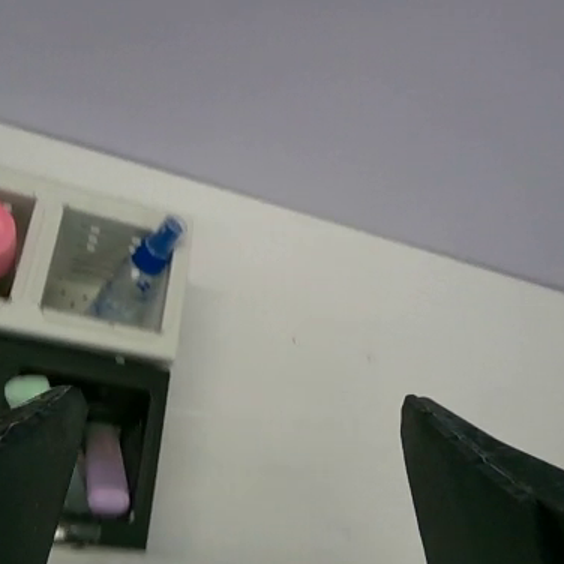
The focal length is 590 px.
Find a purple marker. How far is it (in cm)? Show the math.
Position in the image: (107, 489)
Edge pixels: (85, 471), (123, 467)
Apparent span = √((123 - 85)² + (471 - 467)²) = 38 px
True span ≈ 2.2 cm
Depth = focal length × true span / apparent span = 590 × 2.2 / 38 = 34.2 cm
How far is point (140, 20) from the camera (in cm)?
42.4
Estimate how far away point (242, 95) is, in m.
0.483
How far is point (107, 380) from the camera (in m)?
0.348
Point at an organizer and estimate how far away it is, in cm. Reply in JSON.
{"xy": [77, 234], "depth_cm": 40.6}
